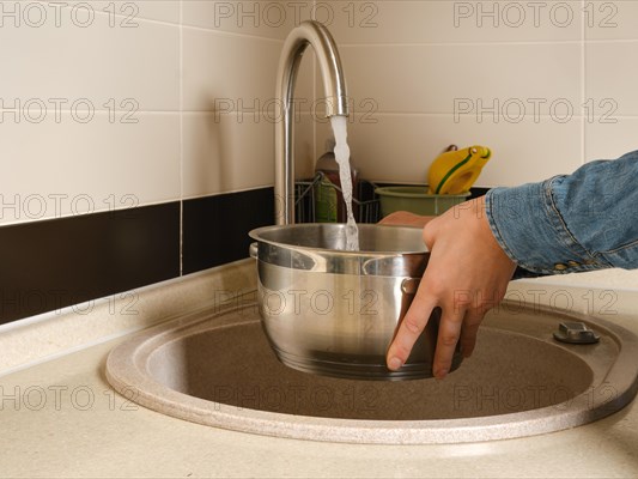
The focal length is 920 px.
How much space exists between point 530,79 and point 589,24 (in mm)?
132

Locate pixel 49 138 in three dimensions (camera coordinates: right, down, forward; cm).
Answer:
(-33, -12, 112)

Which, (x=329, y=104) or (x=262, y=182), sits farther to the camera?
(x=262, y=182)

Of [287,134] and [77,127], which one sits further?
[287,134]

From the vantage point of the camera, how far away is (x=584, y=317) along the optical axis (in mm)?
1324

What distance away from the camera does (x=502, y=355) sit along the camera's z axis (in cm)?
131

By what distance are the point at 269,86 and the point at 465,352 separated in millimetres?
742

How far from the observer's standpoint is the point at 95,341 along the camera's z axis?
1.20 m

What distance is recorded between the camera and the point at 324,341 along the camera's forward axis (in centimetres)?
105

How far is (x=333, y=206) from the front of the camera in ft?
5.43

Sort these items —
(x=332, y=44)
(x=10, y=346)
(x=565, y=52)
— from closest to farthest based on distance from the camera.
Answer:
(x=10, y=346)
(x=332, y=44)
(x=565, y=52)

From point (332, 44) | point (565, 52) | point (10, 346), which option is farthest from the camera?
point (565, 52)

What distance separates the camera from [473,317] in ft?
3.33

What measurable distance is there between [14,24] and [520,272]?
64 centimetres

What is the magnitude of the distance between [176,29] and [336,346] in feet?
1.92

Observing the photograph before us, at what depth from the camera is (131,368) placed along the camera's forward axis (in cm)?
105

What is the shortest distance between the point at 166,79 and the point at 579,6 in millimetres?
714

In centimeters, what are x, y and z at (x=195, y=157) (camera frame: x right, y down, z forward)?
(-19, -13, 142)

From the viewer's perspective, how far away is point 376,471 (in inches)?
31.7

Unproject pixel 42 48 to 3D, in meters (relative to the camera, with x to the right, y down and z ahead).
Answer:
(-0.33, -0.23, 1.10)

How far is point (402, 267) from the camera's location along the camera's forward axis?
1.01 meters

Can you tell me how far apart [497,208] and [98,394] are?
47 centimetres
